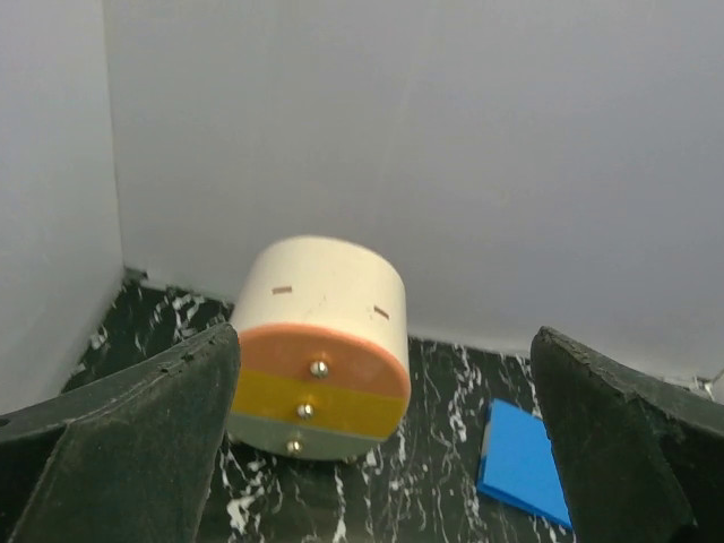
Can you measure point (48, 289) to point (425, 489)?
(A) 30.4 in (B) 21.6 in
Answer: (B)
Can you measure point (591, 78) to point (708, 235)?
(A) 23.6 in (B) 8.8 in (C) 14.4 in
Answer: (C)
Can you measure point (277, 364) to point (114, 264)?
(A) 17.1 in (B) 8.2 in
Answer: (A)
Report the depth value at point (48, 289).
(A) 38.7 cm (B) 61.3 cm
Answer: (B)
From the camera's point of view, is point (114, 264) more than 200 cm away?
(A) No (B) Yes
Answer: (A)
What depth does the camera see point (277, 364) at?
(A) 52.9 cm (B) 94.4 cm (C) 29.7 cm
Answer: (A)
